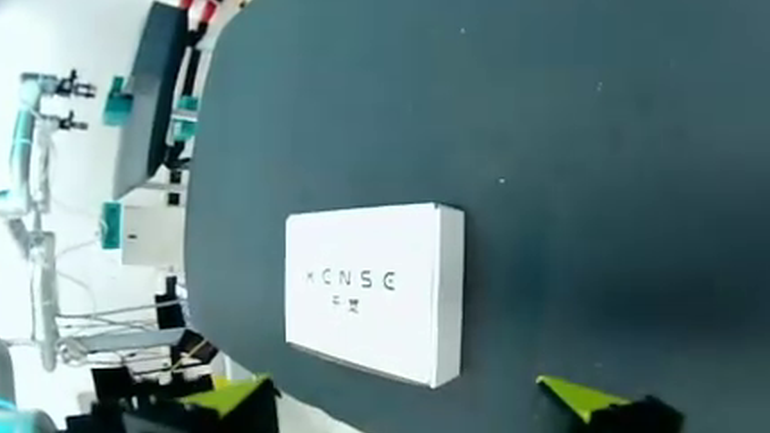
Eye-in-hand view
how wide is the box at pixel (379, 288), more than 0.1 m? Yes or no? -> Yes.
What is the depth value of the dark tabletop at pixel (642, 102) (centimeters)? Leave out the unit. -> 21.9
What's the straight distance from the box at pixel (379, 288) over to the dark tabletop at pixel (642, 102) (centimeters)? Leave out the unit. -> 26.4
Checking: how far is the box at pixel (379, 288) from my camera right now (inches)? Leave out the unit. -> 12.8
